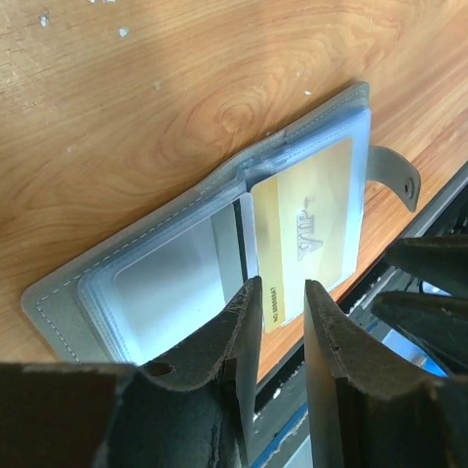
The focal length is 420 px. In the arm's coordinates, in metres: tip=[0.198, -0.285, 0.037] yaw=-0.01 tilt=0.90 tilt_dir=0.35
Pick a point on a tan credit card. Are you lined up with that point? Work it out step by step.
Tan credit card: at (300, 199)
Going straight down, the gripper lands at: (241, 262)
Error right in the picture: about 0.032 m
Error up in the picture: about 0.015 m
Picture right, in the arm's axes = (cos(yaw), sin(yaw)) = (cos(-0.01), sin(-0.01)) = (1.000, -0.010)
Picture up, in the arm's axes = (-sin(yaw), cos(yaw)) = (0.010, 1.000)
Move = error right * picture right + error up * picture up = 0.032 * (1.000, -0.010) + 0.015 * (0.010, 1.000) = (0.032, 0.015) m
Target = tip + move = (0.198, -0.285) + (0.032, 0.015) = (0.230, -0.270) m
Length of the move = sqrt(0.032^2 + 0.015^2) = 0.035 m
Lined up (within 0.02 m)? 0.035 >= 0.02, so no
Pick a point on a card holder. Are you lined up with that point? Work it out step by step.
Card holder: at (125, 301)
Going straight down, the gripper lands at: (241, 262)
Error right in the picture: about -0.046 m
Error up in the picture: about 0.013 m, after correcting for the viewing angle (in raw pixels, the point is below the landing spot)
Picture right, in the arm's axes = (cos(yaw), sin(yaw)) = (cos(-0.01), sin(-0.01)) = (1.000, -0.010)
Picture up, in the arm's axes = (-sin(yaw), cos(yaw)) = (0.010, 1.000)
Move = error right * picture right + error up * picture up = -0.046 * (1.000, -0.010) + 0.013 * (0.010, 1.000) = (-0.046, 0.013) m
Target = tip + move = (0.198, -0.285) + (-0.046, 0.013) = (0.152, -0.272) m
Length of the move = sqrt((-0.046)^2 + 0.013^2) = 0.048 m
Lined up (within 0.02 m)? 0.048 >= 0.02, so no
